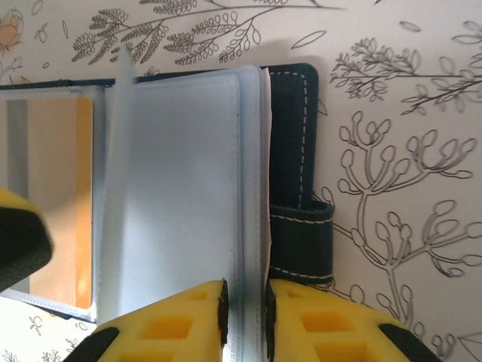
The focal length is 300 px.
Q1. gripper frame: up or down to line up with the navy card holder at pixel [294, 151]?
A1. up

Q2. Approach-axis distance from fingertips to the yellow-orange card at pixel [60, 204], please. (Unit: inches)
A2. 1.4 in

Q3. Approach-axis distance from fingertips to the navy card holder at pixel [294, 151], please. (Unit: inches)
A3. 0.5 in

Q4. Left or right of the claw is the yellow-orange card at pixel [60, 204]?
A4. left

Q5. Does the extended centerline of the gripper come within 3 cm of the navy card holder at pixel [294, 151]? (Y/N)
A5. N

